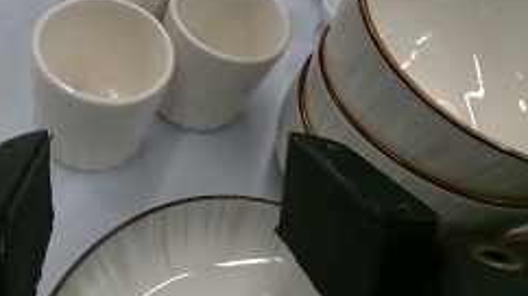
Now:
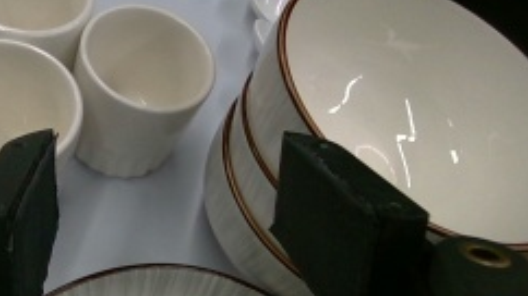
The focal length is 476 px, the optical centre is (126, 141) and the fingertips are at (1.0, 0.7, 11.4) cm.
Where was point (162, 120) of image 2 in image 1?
[242, 72]
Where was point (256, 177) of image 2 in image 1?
[332, 116]
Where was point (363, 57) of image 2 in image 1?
[433, 15]
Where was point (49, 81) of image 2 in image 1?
[143, 33]
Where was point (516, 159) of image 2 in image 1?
out of view
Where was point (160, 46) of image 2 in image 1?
[239, 8]
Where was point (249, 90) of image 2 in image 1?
[325, 43]
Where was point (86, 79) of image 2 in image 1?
[175, 32]
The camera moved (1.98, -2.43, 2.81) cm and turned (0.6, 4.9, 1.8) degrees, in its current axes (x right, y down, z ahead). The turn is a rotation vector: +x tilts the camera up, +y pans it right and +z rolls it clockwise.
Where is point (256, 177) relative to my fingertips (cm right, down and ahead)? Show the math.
Match in image 1: (332, 116)
Lens distortion: small
With the camera's turn undone = (332, 116) rotated by (-0.6, -4.9, -1.8) degrees = (284, 116)
Disparity in y = 116 - 177 = -61 px
Pixels from centre = 116 - 141 = -25 px
Depth = (focal length · move down - pixels from centre · move ahead) / disparity = (476 · (-2.43) - (-25) · 2.81) / (-61) = (-1156.68 - (-70.25)) / (-61) = -1086.43 / (-61) = 17.8 cm
Right of the camera = (x - centre x) · depth / focal length = (256 - 126) · 17.8 / 476 = 4.9 cm
Down from the camera = (y - centre y) · depth / focal length = (177 - 141) · 17.8 / 476 = 1.3 cm
Offset = (right, down, depth) - fingertips = (4.9, 1.3, 17.8) - (1.0, 0.7, 11.4) = (3.9, 0.6, 6.4) cm
Would the fingertips close on that exact spot? no
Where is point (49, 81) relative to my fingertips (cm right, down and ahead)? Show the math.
Match in image 1: (143, 33)
Lens distortion: small
With the camera's turn undone = (143, 33) rotated by (-0.6, -4.9, -1.8) degrees = (99, 38)
Disparity in x = 99 - 49 = 50 px
Pixels from centre = 99 - 126 = -27 px
Depth = (focal length · move right - pixels from centre · move ahead) / disparity = (476 · 1.98 - (-27) · 2.81) / 50 = (942.48 - (-75.87)) / 50 = 1018.35 / 50 = 20.4 cm
Right of the camera = (x - centre x) · depth / focal length = (49 - 126) · 20.4 / 476 = -3.3 cm
Down from the camera = (y - centre y) · depth / focal length = (81 - 141) · 20.4 / 476 = -2.6 cm
Offset = (right, down, depth) - fingertips = (-3.3, -2.6, 20.4) - (1.0, 0.7, 11.4) = (-4.3, -3.3, 9.0) cm
Would the fingertips close on that exact spot? no
